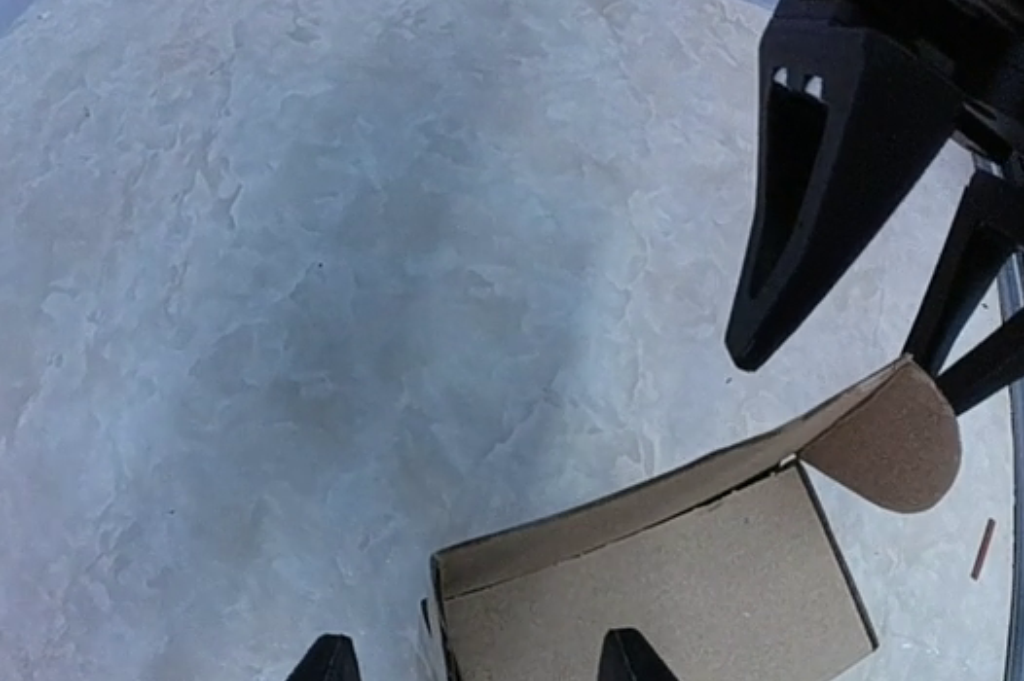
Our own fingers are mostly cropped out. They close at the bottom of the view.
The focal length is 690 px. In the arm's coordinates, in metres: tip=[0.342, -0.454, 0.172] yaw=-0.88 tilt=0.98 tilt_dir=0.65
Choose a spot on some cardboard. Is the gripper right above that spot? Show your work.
Cardboard: at (711, 557)
Going straight down, the gripper lands at: (463, 668)
Gap right in the image ~ 0.062 m
Gap up in the image ~ 0.024 m
Image right, in the arm's axes = (cos(yaw), sin(yaw)) = (cos(-0.88), sin(-0.88)) = (0.637, -0.771)
Image up, in the arm's axes = (-sin(yaw), cos(yaw)) = (0.771, 0.637)
Move = gap right * image right + gap up * image up = 0.062 * (0.637, -0.771) + 0.024 * (0.771, 0.637) = (0.058, -0.033) m
New position = tip + move = (0.342, -0.454) + (0.058, -0.033) = (0.400, -0.487) m
Length of the move = sqrt(0.058**2 + (-0.033)**2) = 0.067 m
Lined up (within 0.02 m)? 0.067 >= 0.02, so no
